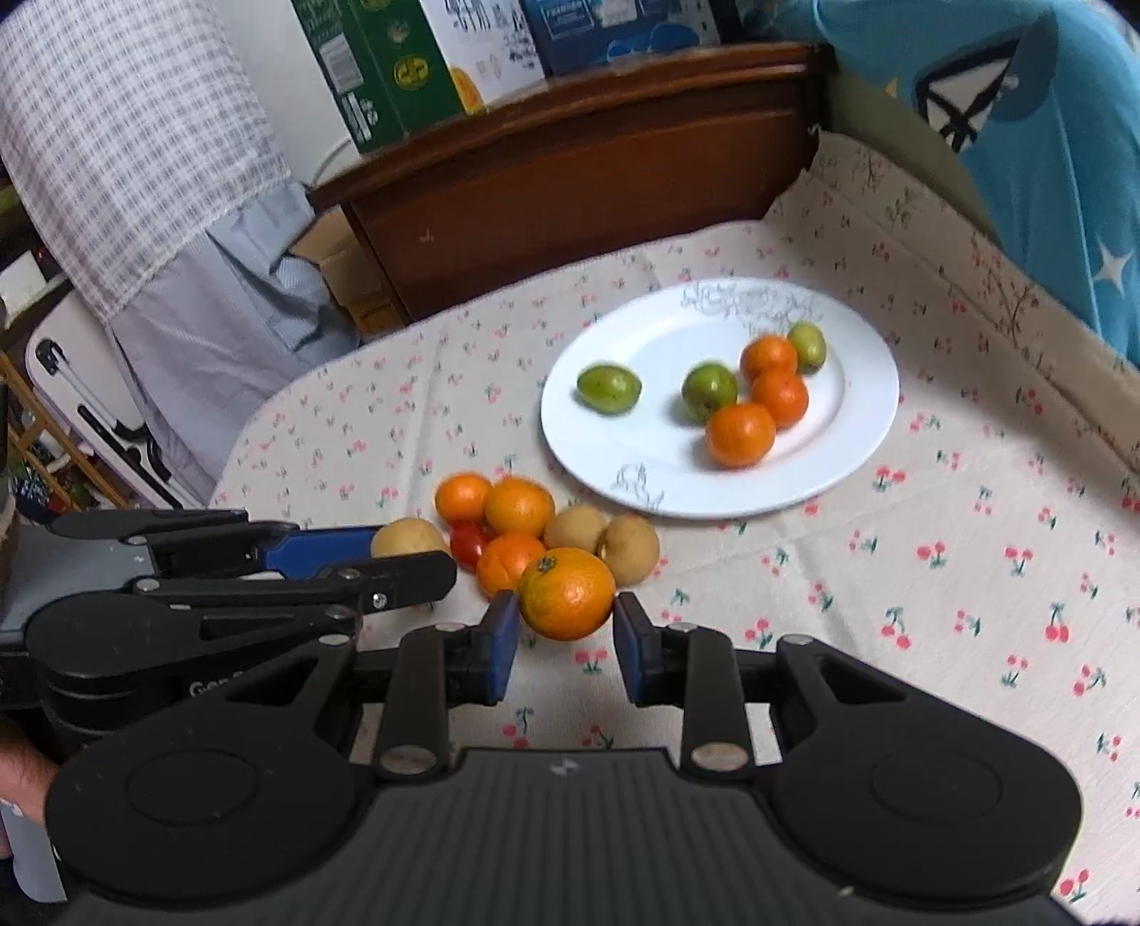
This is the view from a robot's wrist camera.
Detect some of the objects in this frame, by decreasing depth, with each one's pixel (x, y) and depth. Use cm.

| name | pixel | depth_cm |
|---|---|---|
| cardboard box | [352, 276] | 62.5 |
| brown wooden headboard | [590, 164] | 40.3 |
| green box | [348, 67] | 32.7 |
| green box | [402, 46] | 31.3 |
| green fruit | [608, 389] | 28.6 |
| white plate | [650, 458] | 26.5 |
| green fruit | [809, 341] | 26.2 |
| green fruit | [710, 387] | 25.6 |
| red cherry tomato | [468, 541] | 25.5 |
| brown potato | [629, 545] | 21.6 |

